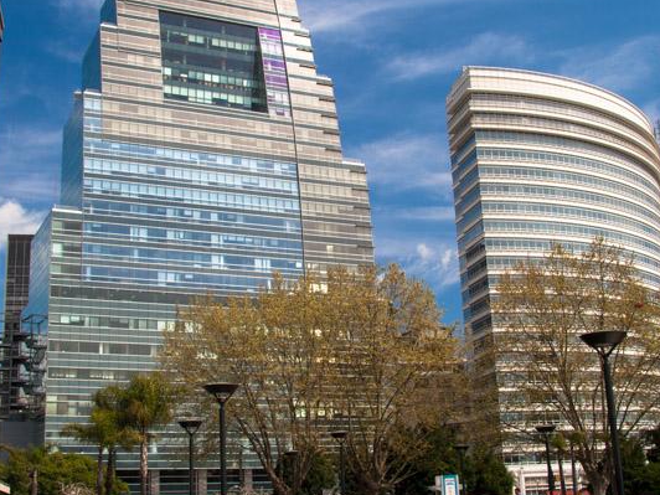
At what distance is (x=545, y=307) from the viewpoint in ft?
163

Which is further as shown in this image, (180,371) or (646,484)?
(646,484)

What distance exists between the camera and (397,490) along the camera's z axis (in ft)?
222

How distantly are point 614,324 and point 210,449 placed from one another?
25383 millimetres

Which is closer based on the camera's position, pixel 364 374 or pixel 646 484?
pixel 364 374

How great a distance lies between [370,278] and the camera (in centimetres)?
5332

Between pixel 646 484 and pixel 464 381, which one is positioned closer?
pixel 464 381

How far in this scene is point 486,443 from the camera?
56993 mm

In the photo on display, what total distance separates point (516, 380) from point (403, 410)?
8.41 metres

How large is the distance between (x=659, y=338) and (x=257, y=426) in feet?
75.6

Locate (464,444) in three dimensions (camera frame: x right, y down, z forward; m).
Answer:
(6.49, 9.51, 43.78)

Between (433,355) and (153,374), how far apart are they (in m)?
22.5

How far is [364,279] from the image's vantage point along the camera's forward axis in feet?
174

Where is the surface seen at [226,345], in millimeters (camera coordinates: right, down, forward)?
(-5769, 5444, 49925)

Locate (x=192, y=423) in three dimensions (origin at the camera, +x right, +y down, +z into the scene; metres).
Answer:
(-4.77, 6.11, 31.24)

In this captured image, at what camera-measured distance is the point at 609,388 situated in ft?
58.3

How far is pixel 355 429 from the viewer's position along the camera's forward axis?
182 feet

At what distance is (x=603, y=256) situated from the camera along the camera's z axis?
5171 centimetres

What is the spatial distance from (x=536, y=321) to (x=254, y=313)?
15.7m

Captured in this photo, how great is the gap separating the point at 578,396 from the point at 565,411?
4.54 m

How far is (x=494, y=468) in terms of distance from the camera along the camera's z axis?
7200cm
